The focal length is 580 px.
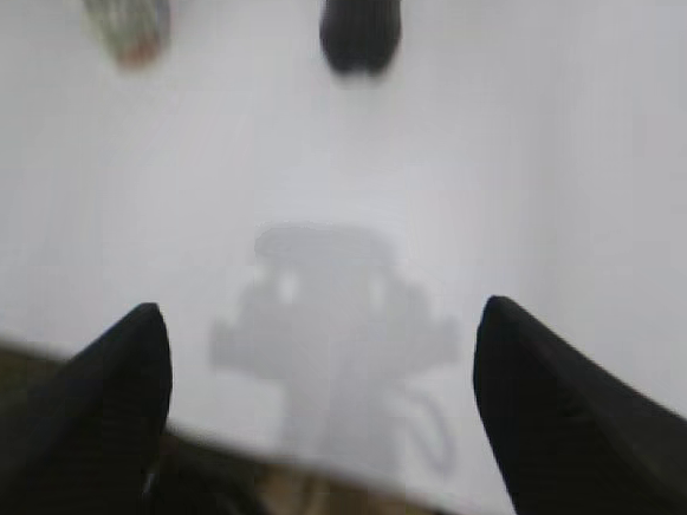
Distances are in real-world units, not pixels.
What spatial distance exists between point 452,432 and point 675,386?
15.4cm

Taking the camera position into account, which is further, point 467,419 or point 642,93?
point 642,93

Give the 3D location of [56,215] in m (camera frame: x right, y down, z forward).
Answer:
(-0.224, -0.033, 0.450)

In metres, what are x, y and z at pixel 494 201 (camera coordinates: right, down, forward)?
(0.120, -0.045, 0.461)

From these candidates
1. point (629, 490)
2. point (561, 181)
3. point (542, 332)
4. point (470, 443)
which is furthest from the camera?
point (561, 181)

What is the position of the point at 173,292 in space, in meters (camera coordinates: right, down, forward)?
(-0.124, 0.025, 0.423)

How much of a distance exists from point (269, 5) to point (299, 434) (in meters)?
0.40

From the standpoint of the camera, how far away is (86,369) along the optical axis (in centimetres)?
9.2

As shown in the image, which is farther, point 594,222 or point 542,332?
point 594,222

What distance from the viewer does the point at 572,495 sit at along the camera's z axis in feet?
0.27

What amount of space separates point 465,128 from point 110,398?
17.53 inches

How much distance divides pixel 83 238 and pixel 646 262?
0.42m

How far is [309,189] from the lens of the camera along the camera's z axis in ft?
1.52

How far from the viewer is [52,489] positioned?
0.07 meters

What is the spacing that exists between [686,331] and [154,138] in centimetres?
43.1

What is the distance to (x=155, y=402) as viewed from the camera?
0.365 feet

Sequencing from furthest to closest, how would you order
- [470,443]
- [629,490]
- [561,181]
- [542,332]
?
[561,181]
[470,443]
[542,332]
[629,490]

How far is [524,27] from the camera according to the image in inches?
21.43

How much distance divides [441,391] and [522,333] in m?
0.31

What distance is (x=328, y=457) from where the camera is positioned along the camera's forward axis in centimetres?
37.7

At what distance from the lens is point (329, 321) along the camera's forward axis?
0.42 m

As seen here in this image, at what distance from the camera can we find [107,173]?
46.7cm

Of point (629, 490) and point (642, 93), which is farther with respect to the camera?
point (642, 93)
